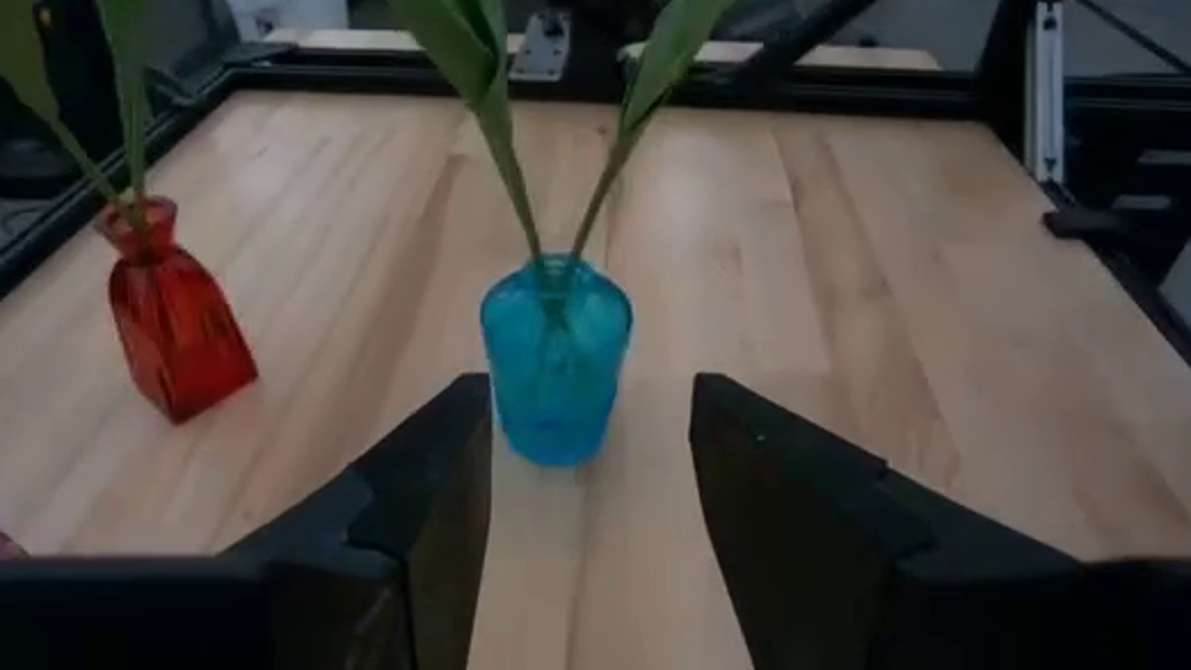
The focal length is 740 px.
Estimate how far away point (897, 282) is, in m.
0.480
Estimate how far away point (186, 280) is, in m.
0.373
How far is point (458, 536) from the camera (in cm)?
8.2
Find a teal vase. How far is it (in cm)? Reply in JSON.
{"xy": [554, 309], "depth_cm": 33.2}
